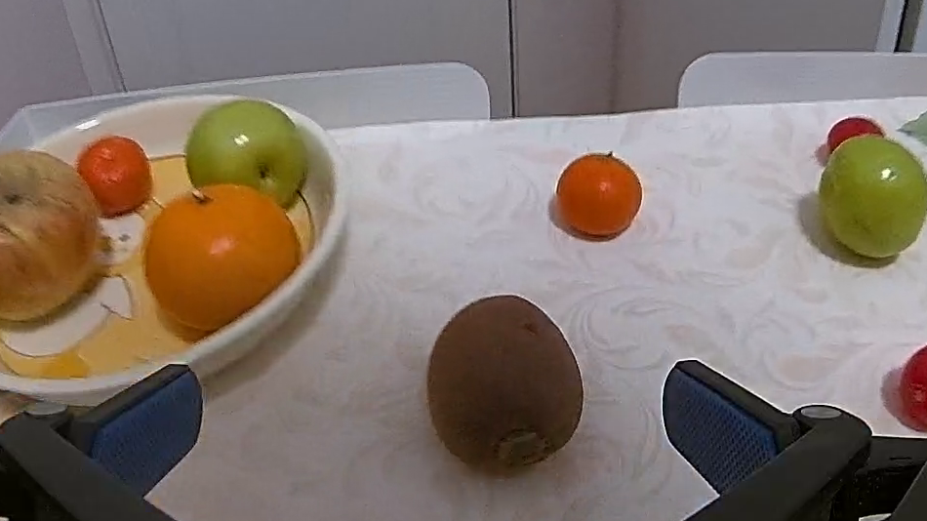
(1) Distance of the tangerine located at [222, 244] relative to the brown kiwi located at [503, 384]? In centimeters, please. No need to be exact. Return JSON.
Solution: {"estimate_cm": 11}
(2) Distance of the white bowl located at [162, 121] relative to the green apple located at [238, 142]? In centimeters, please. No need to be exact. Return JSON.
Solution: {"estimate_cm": 9}
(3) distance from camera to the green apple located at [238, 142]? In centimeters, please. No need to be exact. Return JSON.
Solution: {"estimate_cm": 31}
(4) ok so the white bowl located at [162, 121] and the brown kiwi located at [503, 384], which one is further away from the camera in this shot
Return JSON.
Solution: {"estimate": "white bowl"}
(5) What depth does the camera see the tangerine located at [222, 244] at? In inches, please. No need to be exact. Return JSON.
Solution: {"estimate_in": 10}
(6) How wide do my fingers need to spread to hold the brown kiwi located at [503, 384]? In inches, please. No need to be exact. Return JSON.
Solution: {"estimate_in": 2}
